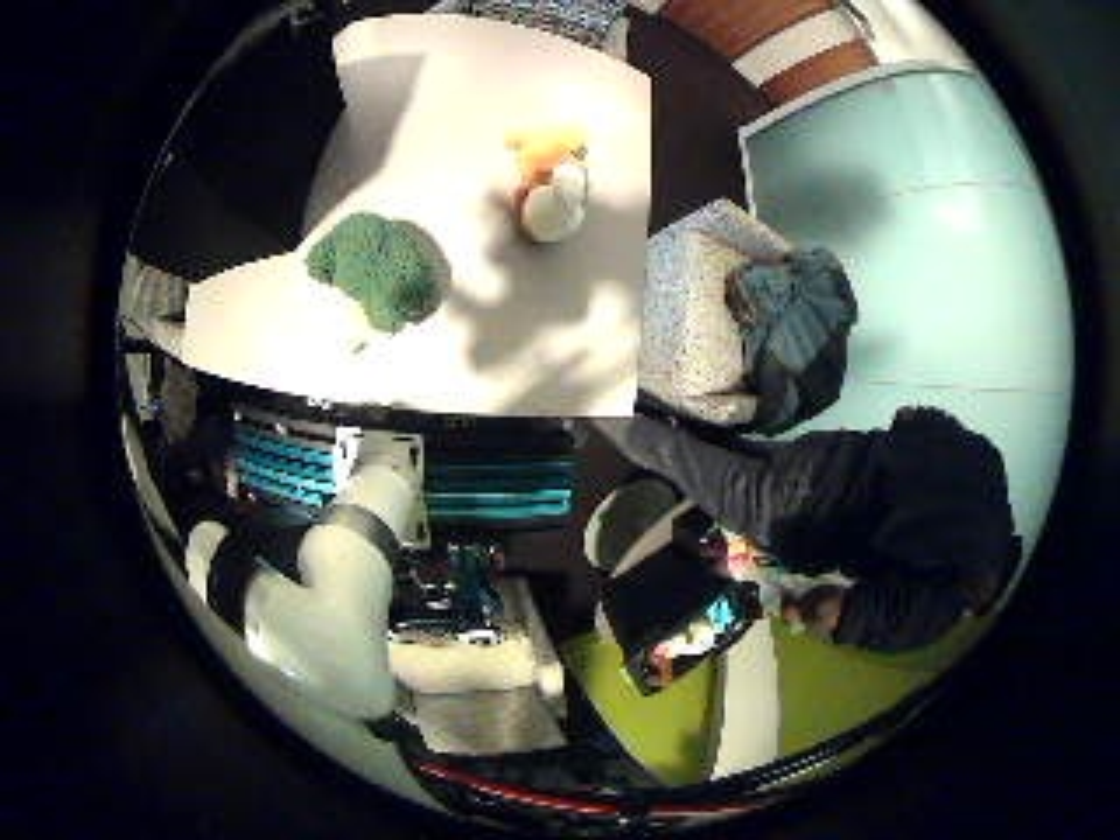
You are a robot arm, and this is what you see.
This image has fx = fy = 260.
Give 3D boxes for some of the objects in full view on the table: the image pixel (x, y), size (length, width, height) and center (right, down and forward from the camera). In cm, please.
orange and white toy: [551, 194]; [15.5, 9.3, 9.7]; [-2.3, -28.3, 24.4] cm

